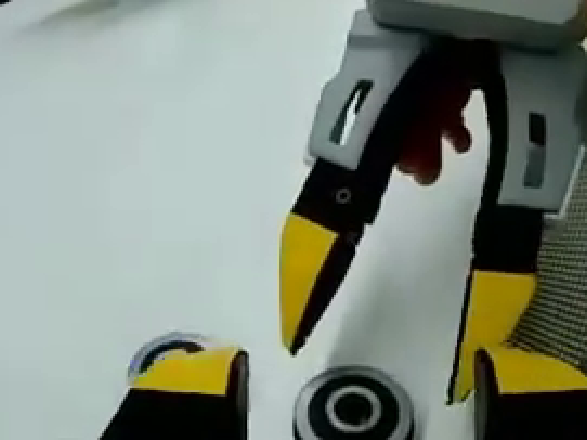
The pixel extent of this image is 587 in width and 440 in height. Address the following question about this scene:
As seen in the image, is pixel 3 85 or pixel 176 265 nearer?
pixel 176 265

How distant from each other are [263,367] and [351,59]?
0.133 meters

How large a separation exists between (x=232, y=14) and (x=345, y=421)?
23.44 inches

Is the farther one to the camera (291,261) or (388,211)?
(388,211)

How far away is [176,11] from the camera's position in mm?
649

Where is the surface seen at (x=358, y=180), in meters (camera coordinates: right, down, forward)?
(0.023, -0.014, 0.160)

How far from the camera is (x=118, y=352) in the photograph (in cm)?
20.0

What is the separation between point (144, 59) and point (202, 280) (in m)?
0.354

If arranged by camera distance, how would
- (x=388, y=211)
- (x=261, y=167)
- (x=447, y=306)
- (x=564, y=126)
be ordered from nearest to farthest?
(x=564, y=126)
(x=447, y=306)
(x=388, y=211)
(x=261, y=167)

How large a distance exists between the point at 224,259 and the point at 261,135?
0.422ft

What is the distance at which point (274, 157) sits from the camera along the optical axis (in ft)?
1.034

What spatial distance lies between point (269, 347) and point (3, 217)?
21.7cm

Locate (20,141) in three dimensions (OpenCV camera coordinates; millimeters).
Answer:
(-252, -57, 361)

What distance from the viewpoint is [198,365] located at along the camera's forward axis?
10.9 centimetres

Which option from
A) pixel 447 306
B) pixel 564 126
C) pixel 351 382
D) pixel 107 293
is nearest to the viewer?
pixel 564 126

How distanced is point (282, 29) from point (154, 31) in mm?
188

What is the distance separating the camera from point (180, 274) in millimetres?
237

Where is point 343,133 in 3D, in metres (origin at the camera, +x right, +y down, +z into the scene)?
(0.019, -0.033, 0.170)

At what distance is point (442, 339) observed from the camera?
0.632 feet

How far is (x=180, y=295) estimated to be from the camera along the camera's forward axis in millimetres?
226

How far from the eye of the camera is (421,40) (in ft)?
0.513

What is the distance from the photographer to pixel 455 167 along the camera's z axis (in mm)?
291

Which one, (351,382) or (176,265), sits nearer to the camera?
(351,382)
